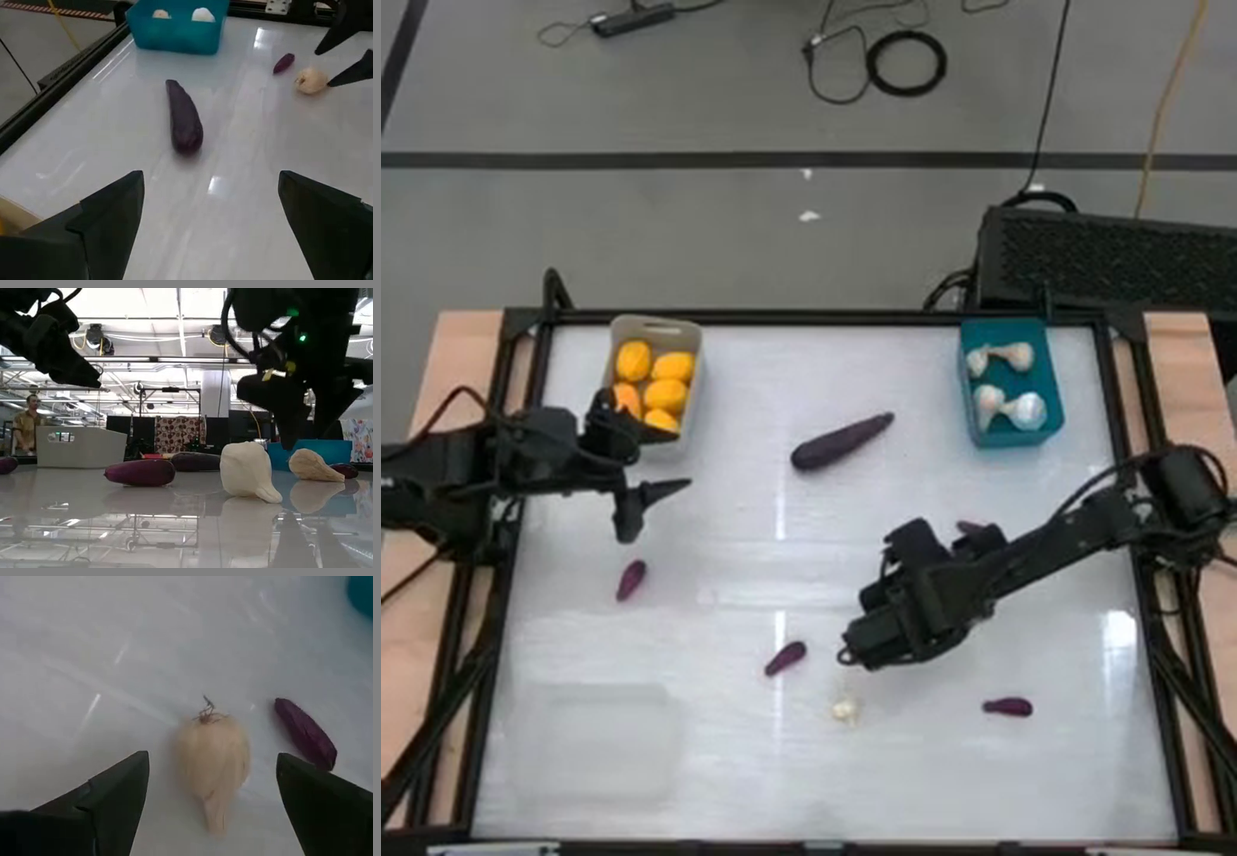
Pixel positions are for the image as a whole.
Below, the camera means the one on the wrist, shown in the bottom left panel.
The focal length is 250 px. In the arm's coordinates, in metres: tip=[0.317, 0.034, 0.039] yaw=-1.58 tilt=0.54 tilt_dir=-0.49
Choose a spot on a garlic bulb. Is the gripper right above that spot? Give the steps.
Garlic bulb: at (213, 763)
Going straight down, the gripper lands at: (205, 758)
Offset right in the picture ~ 0.004 m
Offset up in the picture ~ -0.002 m
Picture right, in the arm's axes = (cos(yaw), sin(yaw)) = (cos(-1.58), sin(-1.58)) = (-0.009, -1.000)
Picture up, in the arm's axes = (-sin(yaw), cos(yaw)) = (1.000, -0.009)
Move = offset right * picture right + offset up * picture up = 0.004 * (-0.009, -1.000) + (-0.002) * (1.000, -0.009) = (-0.002, -0.004) m
New position = tip + move = (0.317, 0.034) + (-0.002, -0.004) = (0.315, 0.030) m
Distance to move = sqrt((-0.002)**2 + (-0.004)**2) = 0.004 m
Lined up (within 0.02 m)? 0.004 < 0.02, so yes
